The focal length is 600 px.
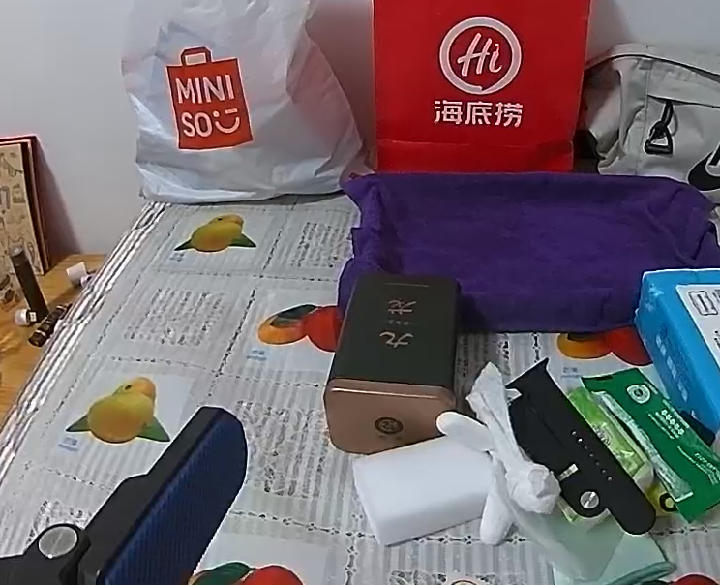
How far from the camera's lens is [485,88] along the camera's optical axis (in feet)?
1.97

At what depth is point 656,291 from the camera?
1.371 ft

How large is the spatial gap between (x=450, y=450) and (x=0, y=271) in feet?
2.44

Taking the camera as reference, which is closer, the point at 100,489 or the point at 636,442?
the point at 636,442

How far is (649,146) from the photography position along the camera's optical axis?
0.60 meters

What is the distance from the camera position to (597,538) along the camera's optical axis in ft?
1.02

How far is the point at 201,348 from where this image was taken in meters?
0.48

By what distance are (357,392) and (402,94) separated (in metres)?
0.38

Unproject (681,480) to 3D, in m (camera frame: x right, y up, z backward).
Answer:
(0.184, -0.117, -0.304)

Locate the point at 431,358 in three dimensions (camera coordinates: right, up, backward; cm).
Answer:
(4.4, -4.2, -37.4)

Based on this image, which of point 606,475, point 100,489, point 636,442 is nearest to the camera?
point 606,475

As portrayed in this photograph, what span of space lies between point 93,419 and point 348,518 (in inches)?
8.37

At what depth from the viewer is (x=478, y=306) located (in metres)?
0.46

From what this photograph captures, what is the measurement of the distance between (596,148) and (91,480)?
24.67 inches

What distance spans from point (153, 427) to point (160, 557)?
35.9cm

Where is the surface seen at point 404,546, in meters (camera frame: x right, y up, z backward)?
(0.020, -0.153, -0.336)

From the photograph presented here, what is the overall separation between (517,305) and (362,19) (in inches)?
17.03

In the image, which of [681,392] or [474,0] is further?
[474,0]

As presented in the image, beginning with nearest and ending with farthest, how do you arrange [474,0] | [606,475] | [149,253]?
[606,475] < [474,0] < [149,253]

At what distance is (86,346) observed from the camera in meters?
0.49

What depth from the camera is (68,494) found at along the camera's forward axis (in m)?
0.37

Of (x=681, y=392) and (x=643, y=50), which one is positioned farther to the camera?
(x=643, y=50)

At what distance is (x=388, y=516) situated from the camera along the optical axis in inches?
12.68
